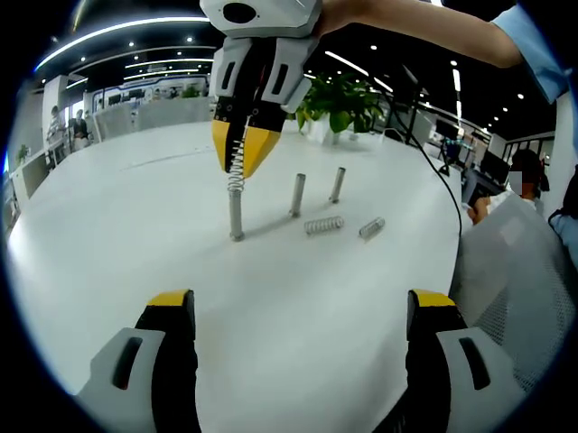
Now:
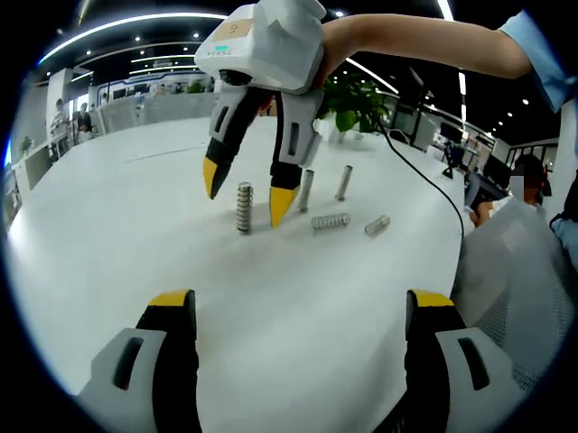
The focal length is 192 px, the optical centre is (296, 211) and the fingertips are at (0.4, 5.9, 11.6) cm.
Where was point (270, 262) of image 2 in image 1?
[263, 267]
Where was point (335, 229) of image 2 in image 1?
[329, 232]
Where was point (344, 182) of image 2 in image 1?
[338, 184]
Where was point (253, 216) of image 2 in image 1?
[244, 224]
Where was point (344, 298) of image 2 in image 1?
[338, 302]
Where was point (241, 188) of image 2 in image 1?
[232, 195]
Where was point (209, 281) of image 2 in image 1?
[206, 286]
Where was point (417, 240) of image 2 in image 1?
[414, 240]
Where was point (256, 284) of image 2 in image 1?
[249, 289]
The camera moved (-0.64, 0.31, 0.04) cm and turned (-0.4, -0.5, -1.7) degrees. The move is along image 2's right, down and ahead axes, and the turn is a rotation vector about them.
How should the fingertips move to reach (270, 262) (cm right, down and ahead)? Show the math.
Match in image 1: (263, 267)
Lens distortion: small
Corrected for the turn = (263, 267) rotated by (0.4, 0.5, 1.7) degrees = (263, 264)
Disparity in x = 263 - 270 = -7 px, too small to triangulate
Estimated depth ~ 18.4 cm
Right of the camera ~ -2.6 cm
Down from the camera ~ 5.0 cm
From the fingertips = (right, down, depth) - fingertips = (-2.6, 5.0, 18.4) - (0.4, 5.9, 11.6) = (-3.0, -0.9, 6.8) cm
Between the fingers? no
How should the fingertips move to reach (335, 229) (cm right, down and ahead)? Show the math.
Match in image 1: (329, 232)
Lens distortion: small
Corrected for the turn = (329, 232) rotated by (0.4, 0.5, 1.7) degrees = (330, 232)
Disparity in x = 330 - 335 = -5 px, too small to triangulate
Estimated depth ~ 24.6 cm
Right of the camera ~ 5.2 cm
Down from the camera ~ 2.4 cm
From the fingertips = (right, down, depth) - fingertips = (5.2, 2.4, 24.6) - (0.4, 5.9, 11.6) = (4.8, -3.5, 13.0) cm
Between the fingers? no
